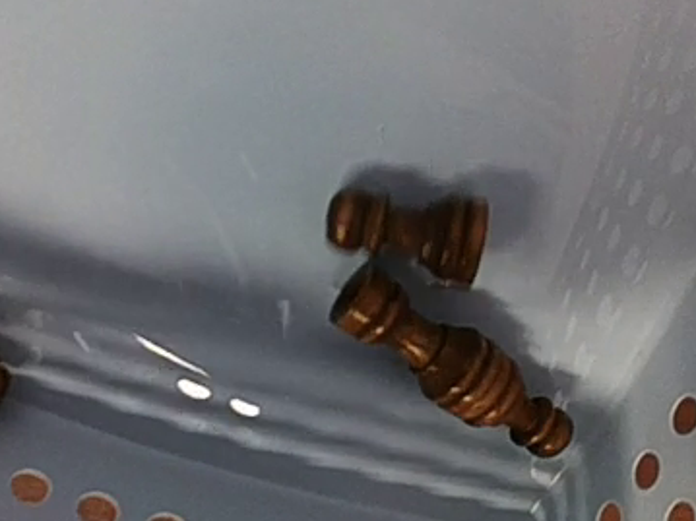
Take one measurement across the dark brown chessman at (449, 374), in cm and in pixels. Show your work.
Real size: about 1.6 cm
Endpoints: (433, 399), (478, 331)
Apparent size = sqrt((478 - 433)^2 + (399 - 331)^2) = 82 px
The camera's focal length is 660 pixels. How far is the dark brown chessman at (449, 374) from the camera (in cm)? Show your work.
Depth = focal length * real size / apparent size = 660 * 1.6 / 82 = 12.9 cm
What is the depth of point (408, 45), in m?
0.110
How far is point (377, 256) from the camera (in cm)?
12.2
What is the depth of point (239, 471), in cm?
13.5
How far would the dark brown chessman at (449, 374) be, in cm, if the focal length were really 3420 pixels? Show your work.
Depth = focal length * real size / apparent size = 3420 * 1.6 / 82 = 66.7 cm
